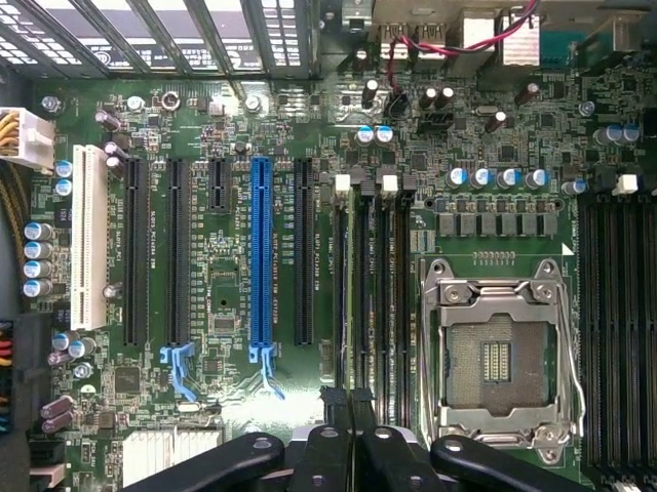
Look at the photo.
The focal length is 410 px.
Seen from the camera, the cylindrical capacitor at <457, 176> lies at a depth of 199 mm.
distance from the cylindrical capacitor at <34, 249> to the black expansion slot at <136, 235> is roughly 48 mm
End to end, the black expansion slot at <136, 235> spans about 90 mm.
